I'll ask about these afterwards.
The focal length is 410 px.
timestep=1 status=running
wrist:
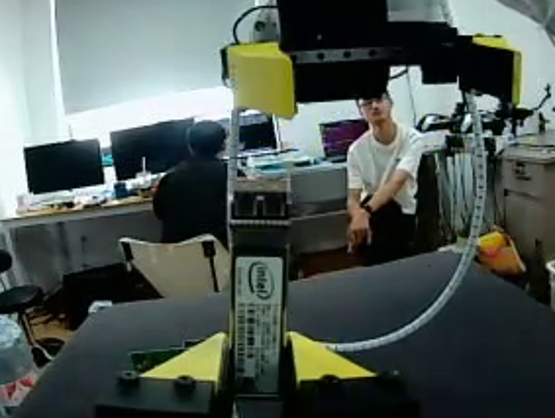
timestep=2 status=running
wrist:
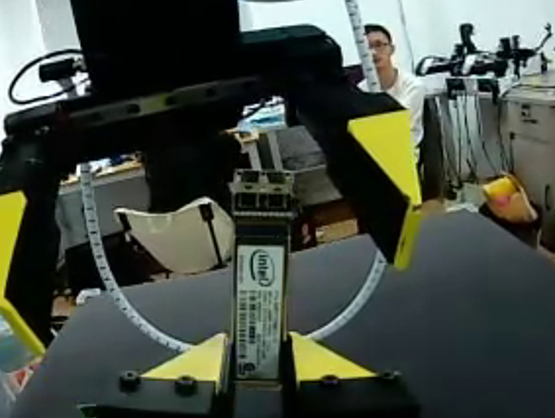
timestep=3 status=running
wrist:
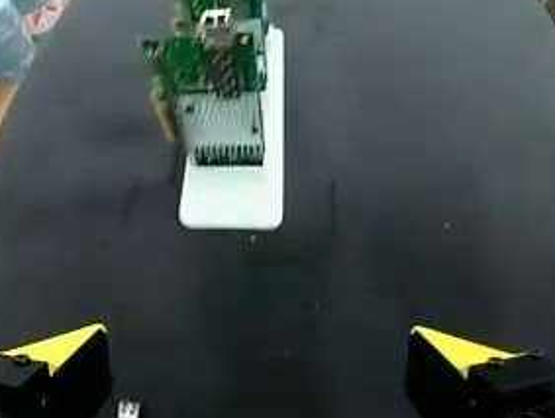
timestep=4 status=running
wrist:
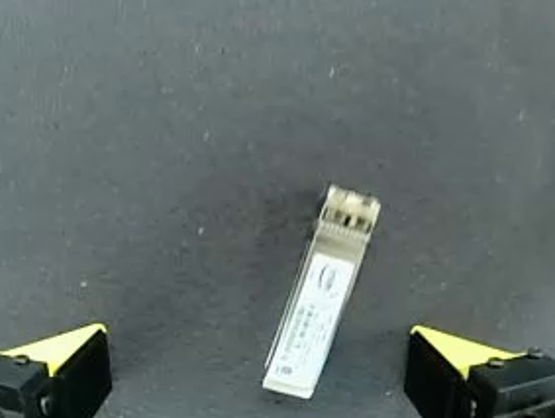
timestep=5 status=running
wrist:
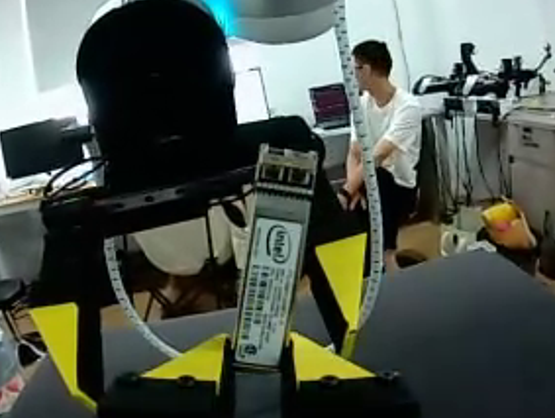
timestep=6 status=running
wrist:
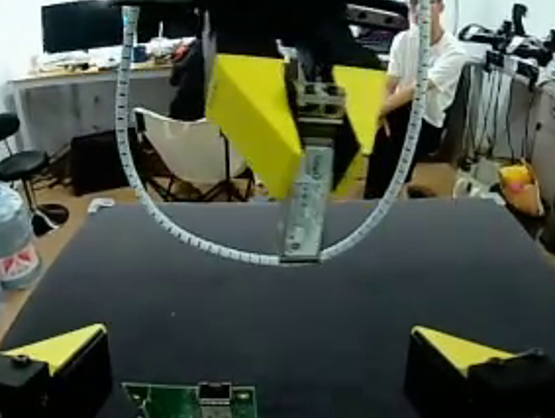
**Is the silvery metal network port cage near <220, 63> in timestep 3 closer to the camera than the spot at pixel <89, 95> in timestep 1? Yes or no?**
yes

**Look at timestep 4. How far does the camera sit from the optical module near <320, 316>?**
10 cm

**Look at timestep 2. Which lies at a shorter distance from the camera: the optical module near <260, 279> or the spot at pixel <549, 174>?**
the optical module near <260, 279>

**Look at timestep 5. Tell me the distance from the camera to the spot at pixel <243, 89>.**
259 cm

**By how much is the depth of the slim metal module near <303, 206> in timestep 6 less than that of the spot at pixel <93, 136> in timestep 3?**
24 cm

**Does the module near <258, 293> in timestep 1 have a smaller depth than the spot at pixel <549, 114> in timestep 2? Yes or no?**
yes

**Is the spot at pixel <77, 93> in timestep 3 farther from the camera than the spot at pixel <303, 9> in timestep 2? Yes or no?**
no

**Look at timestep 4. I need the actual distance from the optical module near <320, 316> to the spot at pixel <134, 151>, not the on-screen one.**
7 cm

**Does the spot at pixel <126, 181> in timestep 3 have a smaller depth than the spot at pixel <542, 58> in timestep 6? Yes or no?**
yes

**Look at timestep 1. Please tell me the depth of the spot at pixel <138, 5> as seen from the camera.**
276 cm

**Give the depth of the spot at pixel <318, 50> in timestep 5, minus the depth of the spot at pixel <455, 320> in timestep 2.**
231 cm

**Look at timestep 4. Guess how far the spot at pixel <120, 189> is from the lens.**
11 cm

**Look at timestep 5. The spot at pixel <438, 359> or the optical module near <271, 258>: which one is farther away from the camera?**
the spot at pixel <438, 359>

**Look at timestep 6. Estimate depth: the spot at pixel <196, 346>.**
39 cm

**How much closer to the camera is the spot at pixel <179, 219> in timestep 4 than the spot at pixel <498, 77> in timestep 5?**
166 cm

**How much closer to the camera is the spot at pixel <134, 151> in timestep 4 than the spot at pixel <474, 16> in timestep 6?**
239 cm

